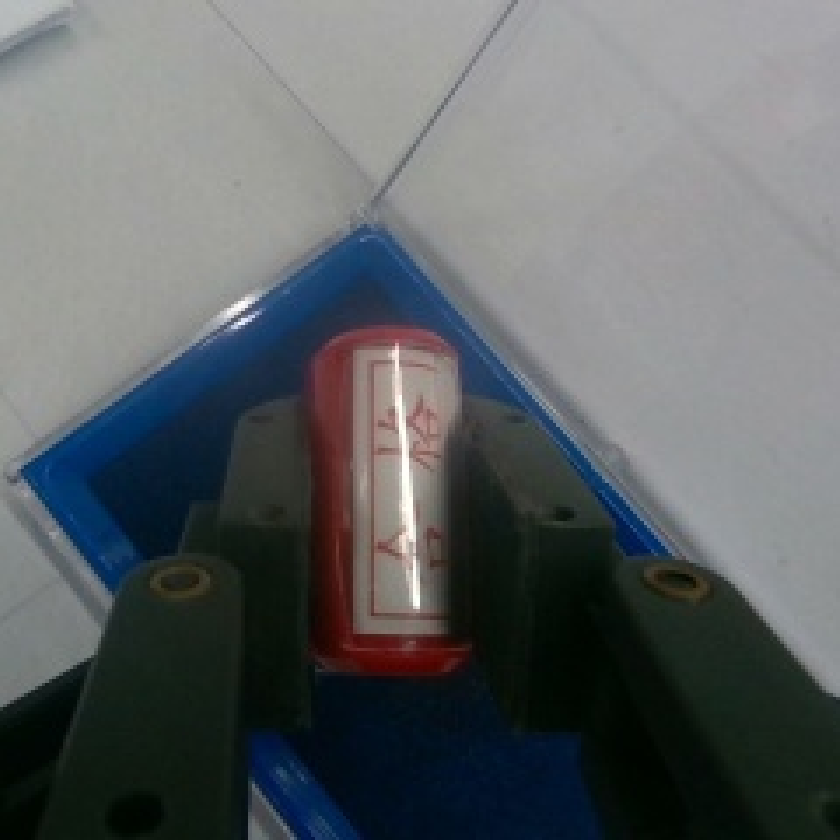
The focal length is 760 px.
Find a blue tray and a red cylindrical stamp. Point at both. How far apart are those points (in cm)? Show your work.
Blue tray: at (411, 764), depth ≈ 12.8 cm
Red cylindrical stamp: at (383, 393), depth ≈ 9.7 cm
Offset in the image plane ≈ 6.2 cm
Depth offset = 12.8 - 9.7 = 3.1 cm
Distance = √(offset in the image plane² + depth offset²) = √(6.2² + 3.1²) = 6.9 cm
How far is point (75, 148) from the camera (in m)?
0.166
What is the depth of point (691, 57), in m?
0.192
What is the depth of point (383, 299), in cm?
14.9
